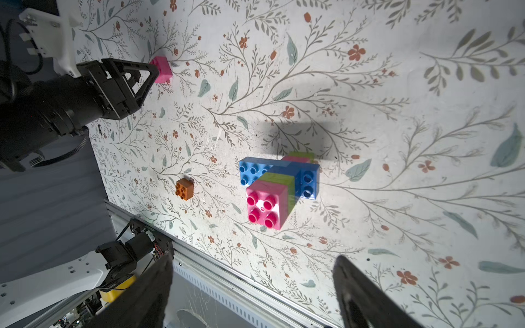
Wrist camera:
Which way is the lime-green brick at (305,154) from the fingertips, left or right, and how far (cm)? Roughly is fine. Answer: Compared with the fingertips, the lime-green brick at (305,154) sits off to the side by 7 centimeters right.
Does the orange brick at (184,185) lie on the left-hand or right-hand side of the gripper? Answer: To center on the orange brick at (184,185), the arm must translate left.
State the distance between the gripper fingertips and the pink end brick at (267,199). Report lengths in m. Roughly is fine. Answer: The pink end brick at (267,199) sits 0.06 meters from the gripper's fingertips.
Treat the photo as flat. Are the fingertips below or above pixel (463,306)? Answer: In the photo, the fingertips are above pixel (463,306).
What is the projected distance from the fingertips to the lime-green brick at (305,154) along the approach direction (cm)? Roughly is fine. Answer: The approach-axis offset between the TCP and the lime-green brick at (305,154) is 16 centimeters.
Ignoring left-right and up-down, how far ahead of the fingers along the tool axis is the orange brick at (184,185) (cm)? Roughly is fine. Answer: Looking down the gripper's axis, the fingertips are behind the orange brick at (184,185) by 26 centimeters.
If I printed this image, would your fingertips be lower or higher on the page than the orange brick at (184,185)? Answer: In the image, the fingertips appear lower than the orange brick at (184,185).
